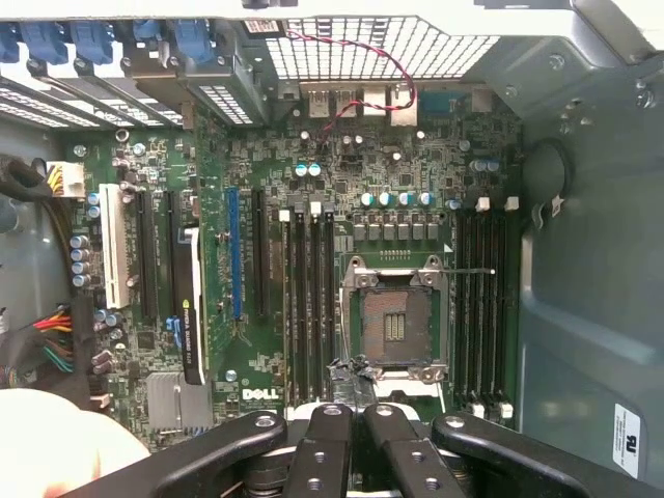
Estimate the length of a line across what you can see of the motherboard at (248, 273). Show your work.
True size ≈ 31.5 cm
Edge pixels: (77, 286), (518, 255)
Size in pixels = √((518 − 77)² + (286 − 255)²) = 442 px
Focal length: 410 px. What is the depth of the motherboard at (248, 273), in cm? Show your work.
Distance = focal length × true size ÷ size in pixels = 410 × 31.5 ÷ 442 = 29.2 cm
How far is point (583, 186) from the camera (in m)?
0.225
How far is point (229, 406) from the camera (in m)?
0.303
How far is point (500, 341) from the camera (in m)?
0.298
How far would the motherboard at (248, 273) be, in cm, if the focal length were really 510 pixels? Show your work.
Distance = focal length × true size ÷ size in pixels = 510 × 31.5 ÷ 442 = 36.3 cm
